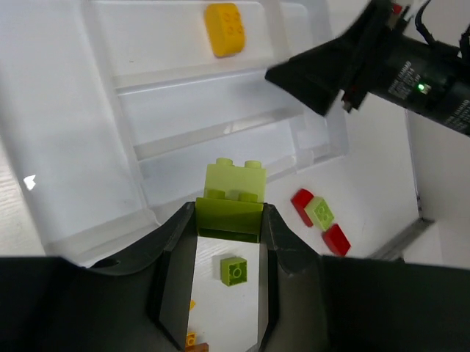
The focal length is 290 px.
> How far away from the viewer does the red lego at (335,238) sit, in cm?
51.4 cm.
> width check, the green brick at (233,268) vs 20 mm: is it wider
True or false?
True.
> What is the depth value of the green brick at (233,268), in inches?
15.9 in.
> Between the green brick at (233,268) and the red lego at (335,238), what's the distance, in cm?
21.3 cm.
